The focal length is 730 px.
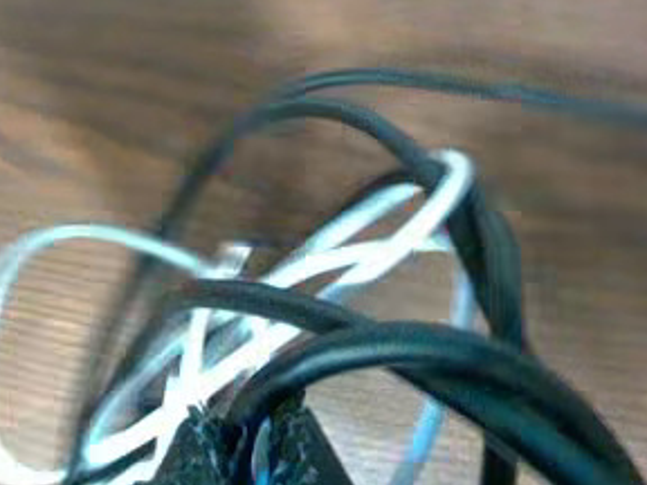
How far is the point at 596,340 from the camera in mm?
214

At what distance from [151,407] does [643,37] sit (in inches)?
7.46

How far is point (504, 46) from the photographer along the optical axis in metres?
0.24

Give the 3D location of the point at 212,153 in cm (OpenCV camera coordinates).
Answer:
(-3.9, -3.1, 24.8)

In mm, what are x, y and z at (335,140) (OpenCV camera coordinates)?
(3, -34, 241)

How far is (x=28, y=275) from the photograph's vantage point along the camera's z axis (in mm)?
251

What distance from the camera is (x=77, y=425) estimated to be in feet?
0.77

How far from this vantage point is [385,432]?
0.716ft

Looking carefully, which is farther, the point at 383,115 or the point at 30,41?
the point at 30,41

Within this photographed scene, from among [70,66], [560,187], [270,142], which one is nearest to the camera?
[560,187]

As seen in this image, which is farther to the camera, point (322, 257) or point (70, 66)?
point (70, 66)

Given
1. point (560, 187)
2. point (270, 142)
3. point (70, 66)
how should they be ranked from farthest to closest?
1. point (70, 66)
2. point (270, 142)
3. point (560, 187)

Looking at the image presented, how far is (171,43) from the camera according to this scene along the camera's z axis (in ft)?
0.86

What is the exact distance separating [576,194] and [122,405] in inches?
6.03

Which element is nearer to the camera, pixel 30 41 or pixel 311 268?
pixel 311 268

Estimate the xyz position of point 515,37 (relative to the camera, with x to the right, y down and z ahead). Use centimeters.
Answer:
(6.0, -6.5, 23.7)

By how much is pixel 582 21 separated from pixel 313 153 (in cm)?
9.2

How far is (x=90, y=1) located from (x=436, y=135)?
0.14 metres

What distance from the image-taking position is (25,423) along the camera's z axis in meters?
0.24

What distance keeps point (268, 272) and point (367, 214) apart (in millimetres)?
36

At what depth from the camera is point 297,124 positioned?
245 millimetres

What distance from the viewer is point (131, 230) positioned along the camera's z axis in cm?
24.8
